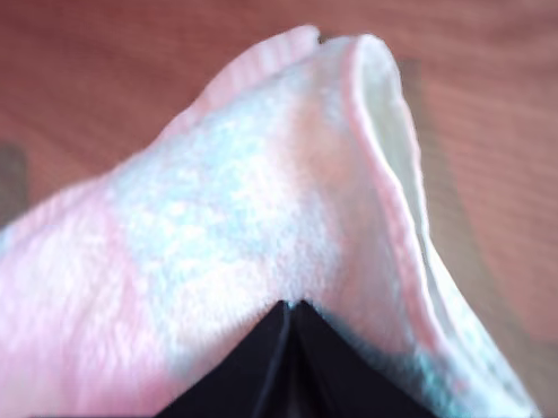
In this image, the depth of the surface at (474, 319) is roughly 11.9cm.
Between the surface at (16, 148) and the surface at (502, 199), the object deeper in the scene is the surface at (16, 148).
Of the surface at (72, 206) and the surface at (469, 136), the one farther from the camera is the surface at (72, 206).
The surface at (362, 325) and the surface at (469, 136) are 5.5cm apart.
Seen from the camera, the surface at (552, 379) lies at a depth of 11.1cm.
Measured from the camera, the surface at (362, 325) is 12.2cm away.
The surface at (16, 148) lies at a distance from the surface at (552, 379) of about 19.9cm.
